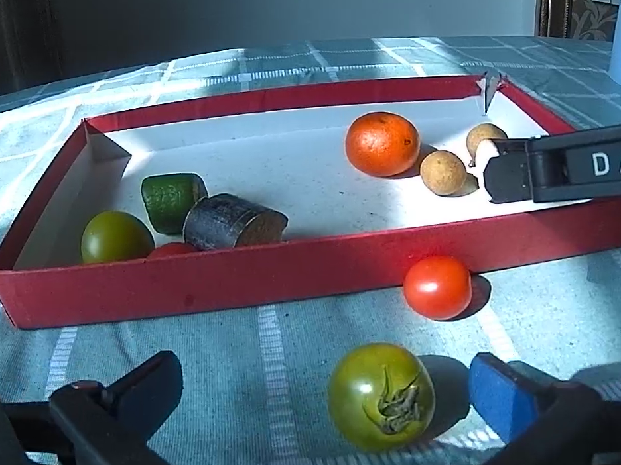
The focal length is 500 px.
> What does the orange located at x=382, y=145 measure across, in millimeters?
I'd estimate 45 mm.
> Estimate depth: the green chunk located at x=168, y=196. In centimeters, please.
Its depth is about 23.7 cm.
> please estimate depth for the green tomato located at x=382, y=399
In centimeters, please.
It's 13.6 cm away.
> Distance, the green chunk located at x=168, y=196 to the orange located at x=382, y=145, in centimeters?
12.3 cm
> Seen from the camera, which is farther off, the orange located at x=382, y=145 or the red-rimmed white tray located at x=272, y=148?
That's the red-rimmed white tray.
